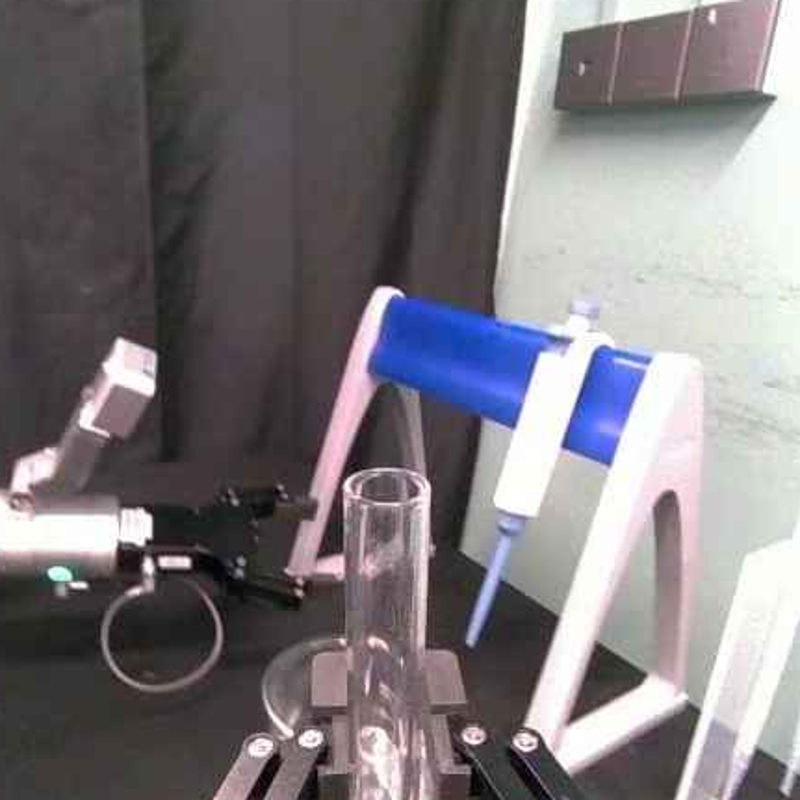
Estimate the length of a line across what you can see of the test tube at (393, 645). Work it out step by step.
Real span: about 1.5 cm
Endpoints: (347, 646), (423, 645)
Span in the image = sqrt((423 - 347)^2 + (646 - 645)^2) = 76 px
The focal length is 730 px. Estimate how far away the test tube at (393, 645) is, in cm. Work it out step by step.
Distance from the camera = focal length * real span / span in the image = 730 * 1.5 / 76 = 14.4 cm
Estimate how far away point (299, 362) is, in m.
0.99
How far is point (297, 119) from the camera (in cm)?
87.7
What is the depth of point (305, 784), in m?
0.12
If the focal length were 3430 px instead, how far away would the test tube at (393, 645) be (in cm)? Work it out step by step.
Distance from the camera = focal length * real span / span in the image = 3430 * 1.5 / 76 = 67.7 cm
